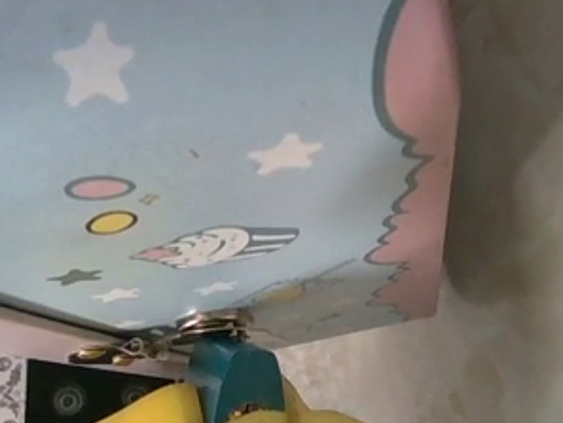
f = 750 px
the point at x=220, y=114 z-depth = 6.9 cm
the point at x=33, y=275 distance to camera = 9.1 cm
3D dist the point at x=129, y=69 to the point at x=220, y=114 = 0.9 cm
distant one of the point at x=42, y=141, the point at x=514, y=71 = the point at x=514, y=71
